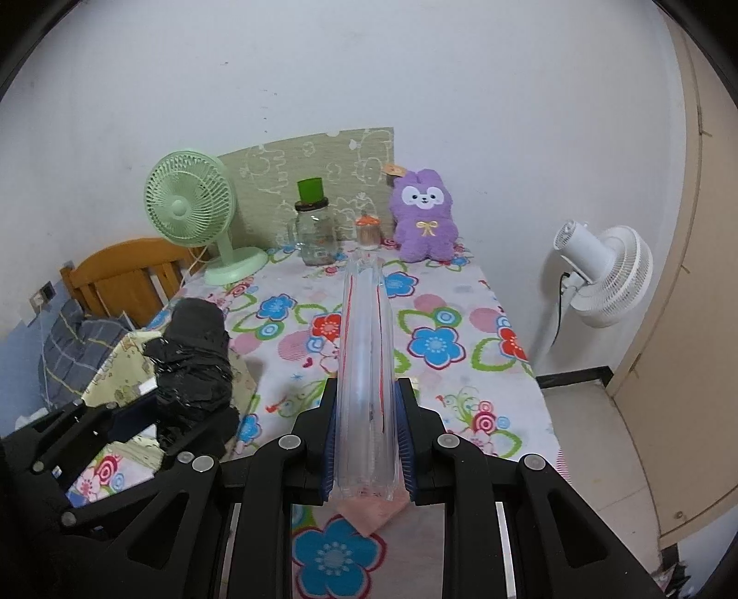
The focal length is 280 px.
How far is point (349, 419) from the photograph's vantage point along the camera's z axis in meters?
0.091

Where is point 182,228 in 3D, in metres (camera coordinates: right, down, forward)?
(-0.376, -0.178, 0.472)

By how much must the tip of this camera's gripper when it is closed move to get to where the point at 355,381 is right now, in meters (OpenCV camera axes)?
(-0.005, -0.014, -0.033)

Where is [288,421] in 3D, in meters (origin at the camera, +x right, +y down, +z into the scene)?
(-0.092, 0.124, 0.307)

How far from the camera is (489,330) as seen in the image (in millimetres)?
402

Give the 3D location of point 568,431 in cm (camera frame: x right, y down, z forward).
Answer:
(85.9, 49.5, 91.5)

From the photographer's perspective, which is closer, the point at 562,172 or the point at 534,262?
the point at 562,172

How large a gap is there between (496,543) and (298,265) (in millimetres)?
647

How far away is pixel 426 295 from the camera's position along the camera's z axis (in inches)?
19.12

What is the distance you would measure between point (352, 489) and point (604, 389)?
154.9 centimetres

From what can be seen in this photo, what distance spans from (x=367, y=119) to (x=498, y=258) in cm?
50.9

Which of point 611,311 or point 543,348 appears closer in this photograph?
point 611,311

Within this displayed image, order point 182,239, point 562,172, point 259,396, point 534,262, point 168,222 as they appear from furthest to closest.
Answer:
point 534,262 → point 562,172 → point 182,239 → point 168,222 → point 259,396

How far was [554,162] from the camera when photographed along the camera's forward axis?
0.550m

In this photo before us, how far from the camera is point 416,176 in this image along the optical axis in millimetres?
595

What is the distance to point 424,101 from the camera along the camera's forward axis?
0.506 metres

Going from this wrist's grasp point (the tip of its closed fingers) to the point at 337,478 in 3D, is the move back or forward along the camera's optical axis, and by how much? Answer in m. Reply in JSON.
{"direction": "back", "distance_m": 0.046}

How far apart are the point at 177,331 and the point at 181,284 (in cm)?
80.7

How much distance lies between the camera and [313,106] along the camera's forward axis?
0.522 meters

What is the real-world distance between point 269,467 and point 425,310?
0.409m

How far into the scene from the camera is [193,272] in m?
0.748

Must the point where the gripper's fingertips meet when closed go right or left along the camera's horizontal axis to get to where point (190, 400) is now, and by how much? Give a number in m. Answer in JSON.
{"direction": "left", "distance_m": 0.088}

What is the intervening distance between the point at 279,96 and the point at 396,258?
49.1cm

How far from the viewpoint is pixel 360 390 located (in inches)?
3.69

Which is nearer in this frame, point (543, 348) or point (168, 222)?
point (168, 222)

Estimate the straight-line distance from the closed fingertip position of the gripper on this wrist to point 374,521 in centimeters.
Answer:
16.8

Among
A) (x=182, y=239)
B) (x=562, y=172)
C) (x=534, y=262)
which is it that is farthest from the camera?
(x=534, y=262)
